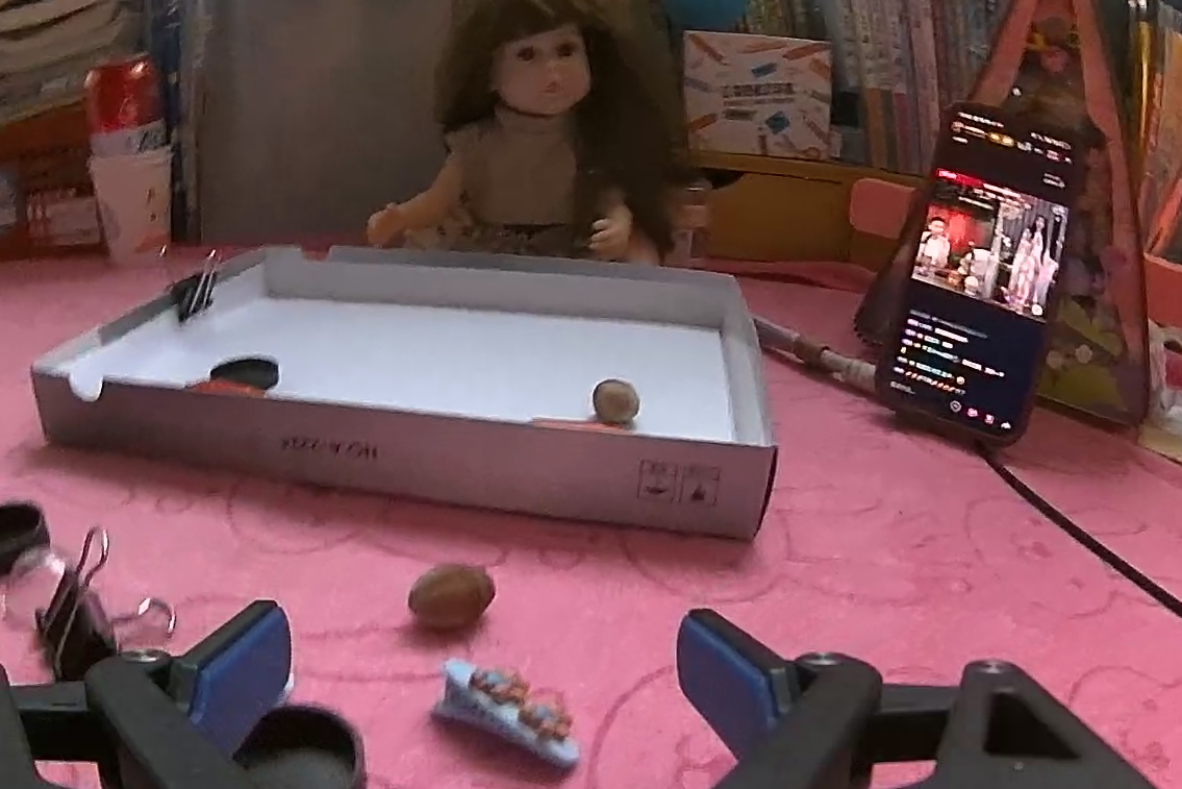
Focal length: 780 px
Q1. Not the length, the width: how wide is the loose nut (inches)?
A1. approx. 0.9 in

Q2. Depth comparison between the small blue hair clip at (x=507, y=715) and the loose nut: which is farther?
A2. the loose nut

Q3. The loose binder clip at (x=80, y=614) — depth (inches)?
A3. approx. 7.3 in

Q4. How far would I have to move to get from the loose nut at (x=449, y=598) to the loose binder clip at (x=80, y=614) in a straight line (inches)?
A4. approx. 4.0 in

